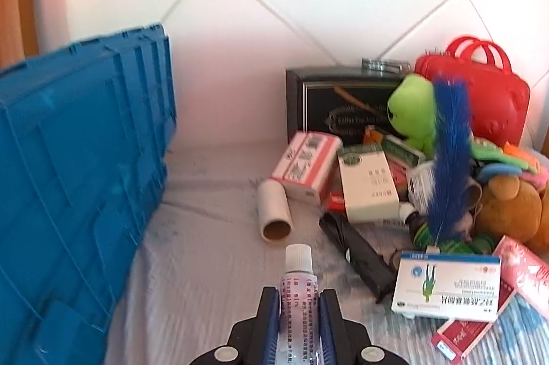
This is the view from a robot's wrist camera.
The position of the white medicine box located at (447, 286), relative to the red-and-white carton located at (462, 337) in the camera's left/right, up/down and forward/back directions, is 1.1 centimetres left, 5.2 centimetres up and 2.6 centimetres forward.
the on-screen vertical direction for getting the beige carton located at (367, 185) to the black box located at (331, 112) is up
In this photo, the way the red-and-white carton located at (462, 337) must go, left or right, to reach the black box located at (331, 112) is left.
